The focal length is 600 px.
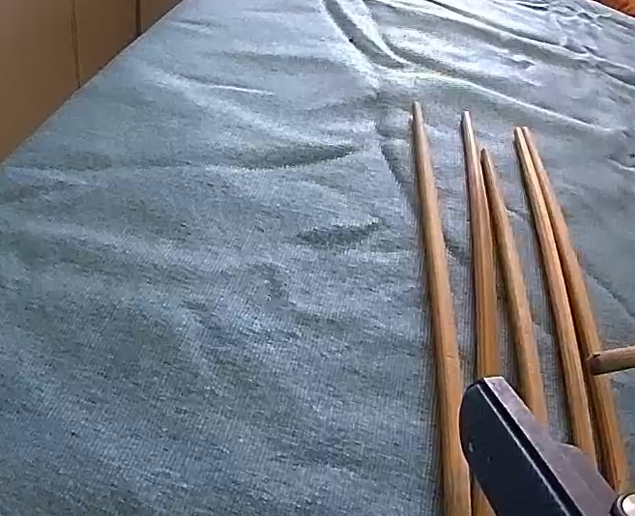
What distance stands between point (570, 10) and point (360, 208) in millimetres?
435

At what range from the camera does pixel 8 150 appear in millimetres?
1201

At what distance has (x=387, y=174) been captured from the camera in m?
0.264

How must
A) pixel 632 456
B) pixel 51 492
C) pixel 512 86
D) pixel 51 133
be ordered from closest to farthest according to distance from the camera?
pixel 51 492 < pixel 632 456 < pixel 51 133 < pixel 512 86

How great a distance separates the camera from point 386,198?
25.2cm

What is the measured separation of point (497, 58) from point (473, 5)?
0.353ft

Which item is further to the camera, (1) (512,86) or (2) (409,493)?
(1) (512,86)

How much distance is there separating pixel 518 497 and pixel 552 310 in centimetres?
14.6

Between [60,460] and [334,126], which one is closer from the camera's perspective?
[60,460]

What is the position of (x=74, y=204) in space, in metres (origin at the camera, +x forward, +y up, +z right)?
(0.213, 0.020, -0.092)

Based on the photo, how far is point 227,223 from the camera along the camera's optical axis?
0.729 feet

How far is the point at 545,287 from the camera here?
0.758 ft

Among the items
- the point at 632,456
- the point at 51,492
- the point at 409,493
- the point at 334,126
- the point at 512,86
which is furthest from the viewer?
the point at 512,86

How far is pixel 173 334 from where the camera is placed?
7.12 inches

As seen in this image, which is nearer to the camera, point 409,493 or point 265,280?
point 409,493

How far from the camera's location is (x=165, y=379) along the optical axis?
16.9cm

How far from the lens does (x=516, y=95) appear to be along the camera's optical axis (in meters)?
0.352

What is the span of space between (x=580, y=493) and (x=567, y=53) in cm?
43.1

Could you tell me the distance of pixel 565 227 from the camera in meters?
0.253

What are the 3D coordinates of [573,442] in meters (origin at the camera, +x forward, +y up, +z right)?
(0.178, -0.061, 0.086)

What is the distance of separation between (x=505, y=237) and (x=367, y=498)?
12.9 centimetres

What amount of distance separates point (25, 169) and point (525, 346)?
205mm

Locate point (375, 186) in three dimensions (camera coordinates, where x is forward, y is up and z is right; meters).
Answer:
(0.256, 0.031, 0.025)
